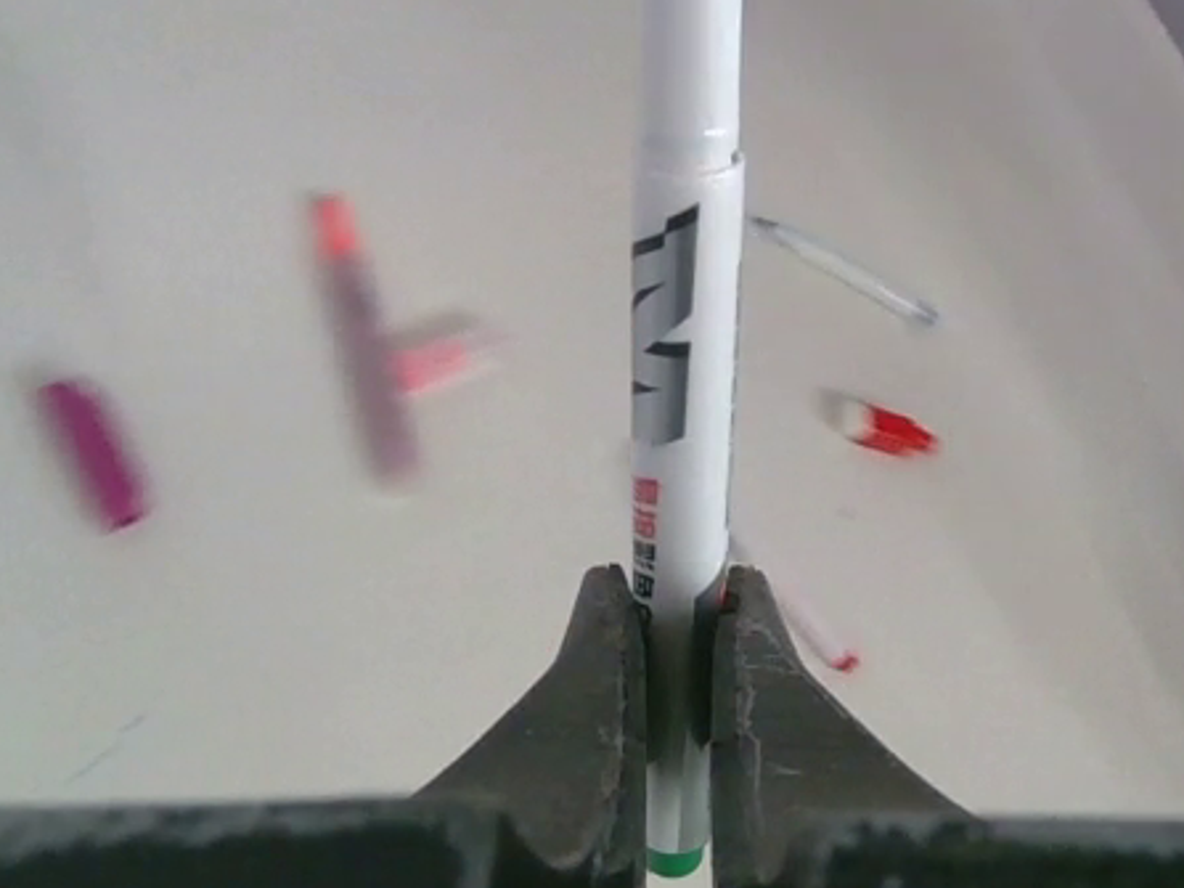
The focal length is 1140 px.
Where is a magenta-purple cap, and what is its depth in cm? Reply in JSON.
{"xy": [94, 454], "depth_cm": 29.8}
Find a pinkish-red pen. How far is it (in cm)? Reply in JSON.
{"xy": [364, 337], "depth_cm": 35.8}
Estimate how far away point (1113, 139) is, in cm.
65.3
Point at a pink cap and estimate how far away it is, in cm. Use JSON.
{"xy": [443, 359], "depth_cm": 36.9}
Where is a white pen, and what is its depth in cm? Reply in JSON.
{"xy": [684, 298], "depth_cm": 10.2}
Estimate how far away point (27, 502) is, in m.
0.290
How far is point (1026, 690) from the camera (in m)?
0.441
